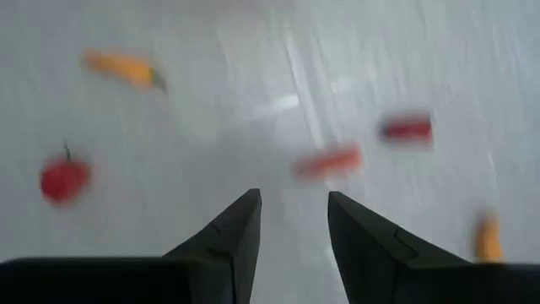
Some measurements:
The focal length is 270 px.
Question: What depth would a depth sensor at the camera report for the small orange carrot at pixel [126, 67]? In inches, please. Leave out the unit.
Answer: 8.0

Question: How long is the small orange carrot at pixel [126, 67] in reality? In inches, please. Leave out the unit.
Answer: 2.6

Question: Tell me how wide the small orange carrot at pixel [126, 67] is. In inches, please. Leave out the unit.
Answer: 0.7

